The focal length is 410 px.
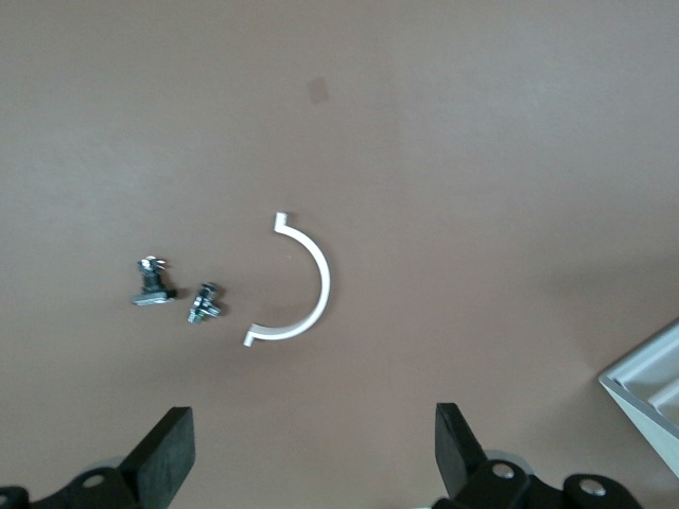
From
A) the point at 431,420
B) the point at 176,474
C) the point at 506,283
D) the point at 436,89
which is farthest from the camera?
the point at 431,420

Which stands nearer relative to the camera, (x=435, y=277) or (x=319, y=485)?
(x=435, y=277)

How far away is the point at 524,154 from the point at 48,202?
2.142 ft

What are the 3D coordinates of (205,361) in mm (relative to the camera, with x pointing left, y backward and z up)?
(203, -604, -150)

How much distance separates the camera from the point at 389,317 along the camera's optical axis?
58.2 centimetres

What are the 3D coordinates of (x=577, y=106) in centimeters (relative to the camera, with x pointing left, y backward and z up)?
(-30.1, -52.3, 19.6)

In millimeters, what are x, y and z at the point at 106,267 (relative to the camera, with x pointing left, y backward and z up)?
(337, -583, -12)

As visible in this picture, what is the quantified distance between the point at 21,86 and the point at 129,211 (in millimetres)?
211

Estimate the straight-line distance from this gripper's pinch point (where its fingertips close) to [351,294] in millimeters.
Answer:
415

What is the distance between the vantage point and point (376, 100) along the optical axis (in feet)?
1.741

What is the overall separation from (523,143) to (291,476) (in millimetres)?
590

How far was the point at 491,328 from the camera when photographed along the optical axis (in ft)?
1.903

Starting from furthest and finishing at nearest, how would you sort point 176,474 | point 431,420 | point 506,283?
point 431,420
point 506,283
point 176,474

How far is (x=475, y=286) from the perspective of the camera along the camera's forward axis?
57.0 centimetres

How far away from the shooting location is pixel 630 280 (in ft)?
1.840

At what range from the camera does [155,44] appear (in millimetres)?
527

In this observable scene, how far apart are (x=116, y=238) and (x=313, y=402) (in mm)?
369

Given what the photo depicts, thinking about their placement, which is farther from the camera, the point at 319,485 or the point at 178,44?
the point at 319,485

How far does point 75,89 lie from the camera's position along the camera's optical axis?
1.774ft

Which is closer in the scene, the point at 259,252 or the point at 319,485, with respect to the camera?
the point at 259,252

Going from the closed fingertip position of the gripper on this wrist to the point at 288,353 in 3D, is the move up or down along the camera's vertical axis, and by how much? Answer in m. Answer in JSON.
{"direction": "down", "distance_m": 0.075}

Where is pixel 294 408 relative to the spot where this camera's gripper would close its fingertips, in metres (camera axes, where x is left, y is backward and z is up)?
(0.062, -0.448, -0.161)

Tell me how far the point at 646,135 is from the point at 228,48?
551mm

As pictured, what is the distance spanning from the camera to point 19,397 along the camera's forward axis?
0.624 metres

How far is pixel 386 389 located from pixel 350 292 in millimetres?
157

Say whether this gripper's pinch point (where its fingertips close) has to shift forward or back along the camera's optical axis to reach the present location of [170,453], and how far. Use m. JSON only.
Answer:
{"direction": "back", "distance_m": 0.035}

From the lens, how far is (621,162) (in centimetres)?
53.4
